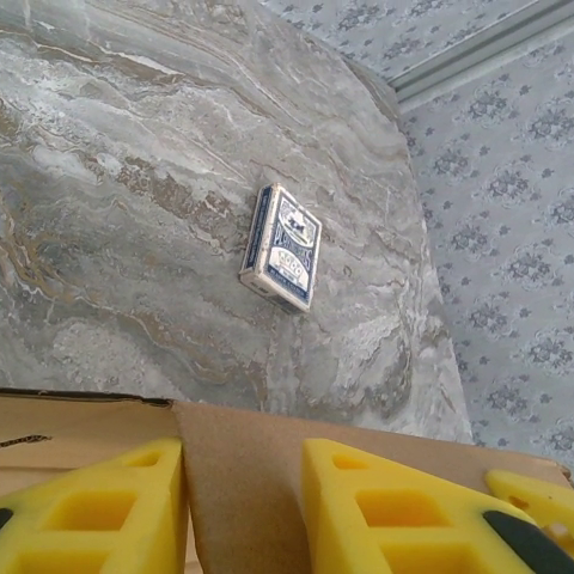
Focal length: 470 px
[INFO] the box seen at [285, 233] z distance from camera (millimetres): 377
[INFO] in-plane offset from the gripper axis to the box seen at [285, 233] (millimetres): right by 32 and down by 52
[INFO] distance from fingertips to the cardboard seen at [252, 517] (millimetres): 14
